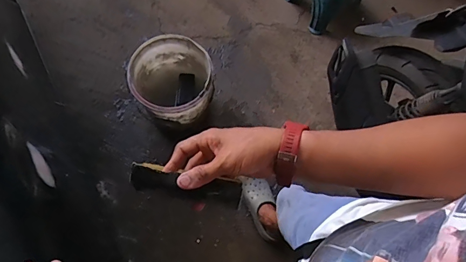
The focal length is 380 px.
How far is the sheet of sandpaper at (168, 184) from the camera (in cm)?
47.5
